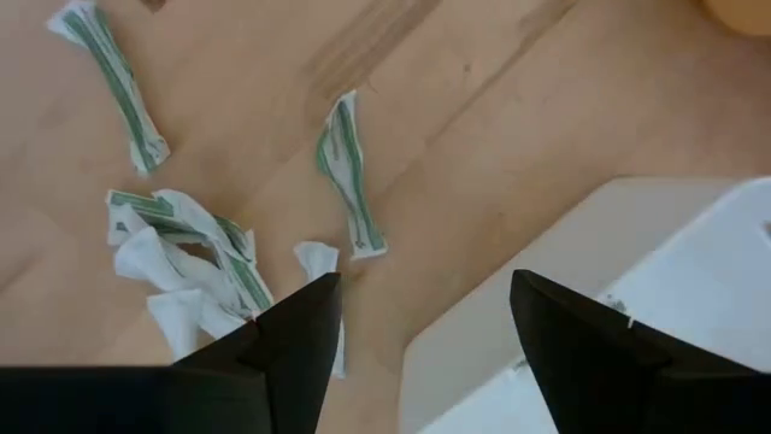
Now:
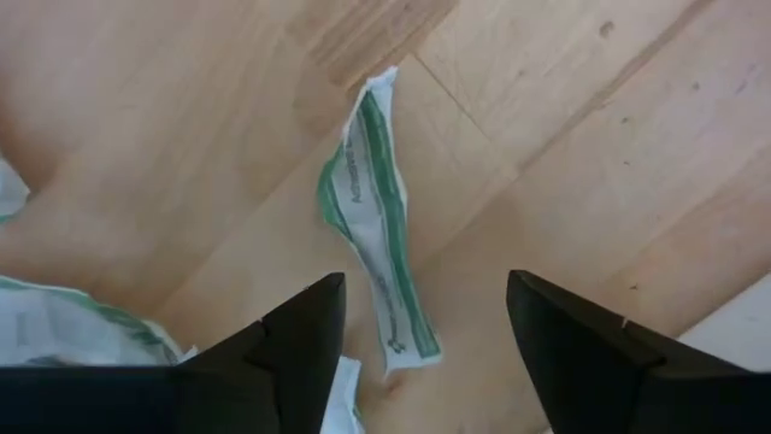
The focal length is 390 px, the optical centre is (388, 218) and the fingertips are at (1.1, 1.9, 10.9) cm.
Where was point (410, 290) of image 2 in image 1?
[365, 210]
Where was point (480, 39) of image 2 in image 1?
[400, 75]
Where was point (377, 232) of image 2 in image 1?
[348, 176]
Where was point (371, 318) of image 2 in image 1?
[345, 226]
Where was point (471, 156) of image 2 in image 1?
[400, 136]
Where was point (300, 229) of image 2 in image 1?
[306, 175]
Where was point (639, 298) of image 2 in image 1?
[505, 221]
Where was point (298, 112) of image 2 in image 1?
[304, 114]
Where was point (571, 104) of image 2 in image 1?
[452, 108]
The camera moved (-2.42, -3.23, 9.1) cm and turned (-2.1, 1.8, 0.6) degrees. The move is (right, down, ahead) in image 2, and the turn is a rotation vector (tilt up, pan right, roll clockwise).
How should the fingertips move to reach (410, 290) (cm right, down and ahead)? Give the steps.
Same point in image 1: (365, 210)
Lens distortion: small
Without the rotation = (365, 210) rotated by (2.1, -1.8, -0.6) degrees = (352, 196)
Disparity in y = 196 - 290 = -94 px
Pixels from centre = 196 - 218 = -22 px
Depth = (focal length * move down - pixels from centre * move ahead) / disparity = (390 * (-3.23) - (-22) * 9.1) / (-94) = (-1259.7 - (-200.2)) / (-94) = -1059.5 / (-94) = 11.3 cm
Right of the camera = (x - centre x) * depth / focal length = (410 - 388) * 11.3 / 390 = 0.6 cm
Down from the camera = (y - centre y) * depth / focal length = (290 - 218) * 11.3 / 390 = 2.1 cm
Offset = (right, down, depth) - fingertips = (0.6, 2.1, 11.3) - (1.1, 1.9, 10.9) = (-0.5, 0.2, 0.4) cm
Would the fingertips close on that exact spot? yes
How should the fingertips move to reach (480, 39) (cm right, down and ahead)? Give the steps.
Same point in image 1: (400, 75)
Lens distortion: small
Without the rotation = (400, 75) rotated by (2.1, -1.8, -0.6) degrees = (386, 59)
Disparity in x = 386 - 480 = -94 px
Pixels from centre = 386 - 388 = -2 px
Depth = (focal length * move right - pixels from centre * move ahead) / disparity = (390 * (-2.42) - (-2) * 9.1) / (-94) = (-943.8 - (-18.2)) / (-94) = -925.6 / (-94) = 9.8 cm
Right of the camera = (x - centre x) * depth / focal length = (480 - 388) * 9.8 / 390 = 2.3 cm
Down from the camera = (y - centre y) * depth / focal length = (39 - 218) * 9.8 / 390 = -4.5 cm
Offset = (right, down, depth) - fingertips = (2.3, -4.5, 9.8) - (1.1, 1.9, 10.9) = (1.2, -6.4, -1.1) cm
Would the fingertips close on that exact spot? no
